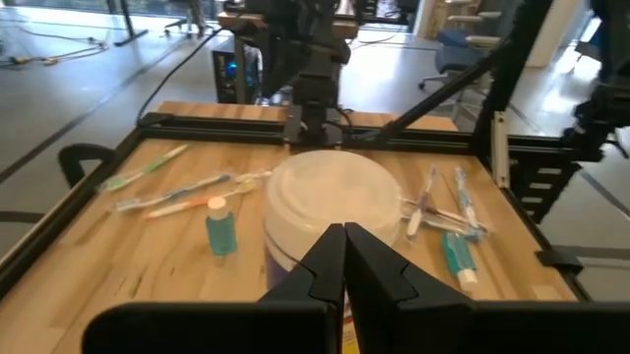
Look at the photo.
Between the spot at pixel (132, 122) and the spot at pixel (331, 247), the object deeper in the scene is the spot at pixel (132, 122).
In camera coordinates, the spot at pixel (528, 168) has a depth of 70.2 cm.
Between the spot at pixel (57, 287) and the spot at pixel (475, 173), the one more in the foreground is the spot at pixel (57, 287).
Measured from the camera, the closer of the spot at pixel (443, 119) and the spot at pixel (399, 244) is the spot at pixel (399, 244).
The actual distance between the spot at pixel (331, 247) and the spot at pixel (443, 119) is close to 82.1 cm.
